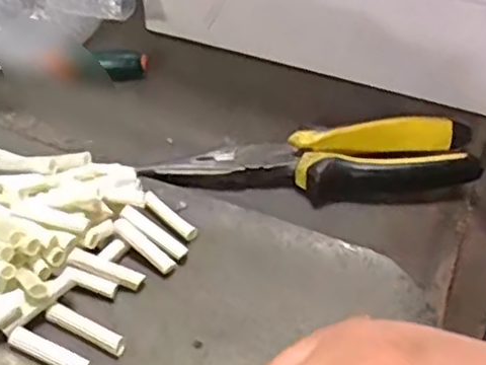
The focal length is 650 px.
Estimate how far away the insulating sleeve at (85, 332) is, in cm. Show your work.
Opposite edges: (47, 308), (124, 349)
Real size across the line of sight: about 3.8 cm
Size in pixels = sqrt((124 - 47)^2 + (349 - 308)^2) = 87 px
Distance = focal length * real size / size in pixels = 650 * 3.8 / 87 = 28.4 cm
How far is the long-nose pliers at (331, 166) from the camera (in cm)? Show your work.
Opposite edges: (136, 173), (471, 129)
Real size across the line of sight: about 18.8 cm
Size in pixels = sqrt((471 - 136)^2 + (173 - 129)^2) = 338 px
Distance = focal length * real size / size in pixels = 650 * 18.8 / 338 = 36.2 cm
